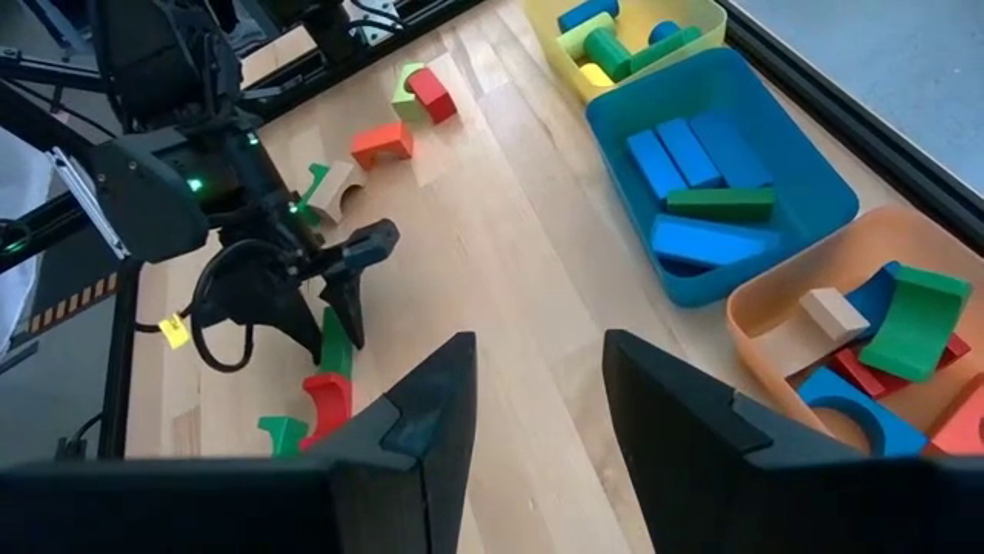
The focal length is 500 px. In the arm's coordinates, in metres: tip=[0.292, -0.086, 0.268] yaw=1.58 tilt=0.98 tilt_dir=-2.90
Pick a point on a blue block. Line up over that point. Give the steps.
Blue block: pixel (735, 160)
Where the gripper would land: (643, 518)
Offset right in the image ≈ 0.116 m
Offset up in the image ≈ 0.251 m
Image right, in the arm's axes = (cos(yaw), sin(yaw)) = (cos(1.58), sin(1.58)) = (-0.009, 1.000)
Image up, in the arm's axes = (-sin(yaw), cos(yaw)) = (-1.000, -0.009)
Move = offset right × image right + offset up × image up = 0.116 × (-0.009, 1.000) + 0.251 × (-1.000, -0.009) = (-0.252, 0.114) m
Goal = tip + move = (0.292, -0.086) + (-0.252, 0.114) = (0.040, 0.028) m
Distance to move = √((-0.252)² + 0.114²) = 0.277 m
Lined up already (within 0.02 m)? 0.277 ≥ 0.02, so no
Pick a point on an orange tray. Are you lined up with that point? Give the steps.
Orange tray: pixel (894, 233)
Where the gripper would land: (643, 518)
Offset right in the image ≈ 0.177 m
Offset up in the image ≈ 0.142 m
Image right, in the arm's axes = (cos(yaw), sin(yaw)) = (cos(1.58), sin(1.58)) = (-0.009, 1.000)
Image up, in the arm's axes = (-sin(yaw), cos(yaw)) = (-1.000, -0.009)
Move = offset right × image right + offset up × image up = 0.177 × (-0.009, 1.000) + 0.142 × (-1.000, -0.009) = (-0.144, 0.176) m
Goal = tip + move = (0.292, -0.086) + (-0.144, 0.176) = (0.148, 0.090) m
Distance to move = √((-0.144)² + 0.176²) = 0.227 m
Lined up (within 0.02 m)? 0.227 ≥ 0.02, so no
